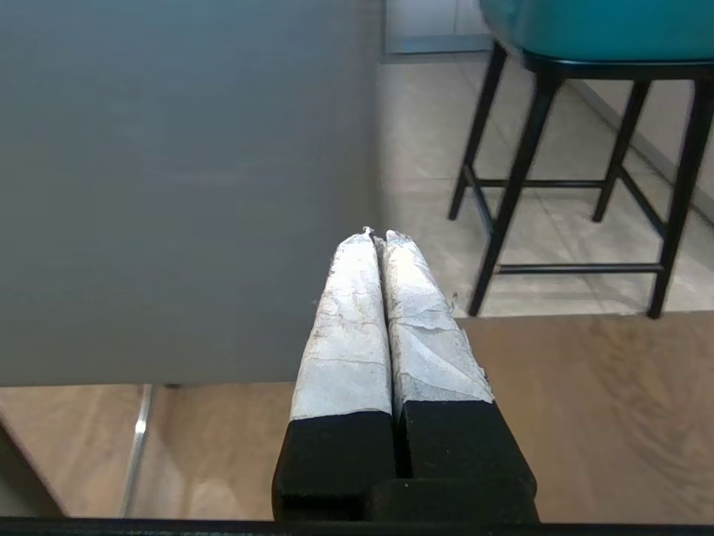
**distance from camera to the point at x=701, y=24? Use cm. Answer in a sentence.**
The z-distance from the camera to the point at x=701, y=24 is 70.4 centimeters.

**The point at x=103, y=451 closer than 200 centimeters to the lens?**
Yes

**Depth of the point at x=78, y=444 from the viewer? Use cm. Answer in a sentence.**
The z-distance from the camera to the point at x=78, y=444 is 86.1 centimeters.

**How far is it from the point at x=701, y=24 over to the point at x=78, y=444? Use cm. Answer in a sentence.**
The direct distance between the point at x=701, y=24 and the point at x=78, y=444 works out to 121.3 centimeters.

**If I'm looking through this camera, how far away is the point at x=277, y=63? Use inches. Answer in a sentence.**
Relative to the camera, the point at x=277, y=63 sits at a depth of 7.5 inches.

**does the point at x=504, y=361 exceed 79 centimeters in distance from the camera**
Yes

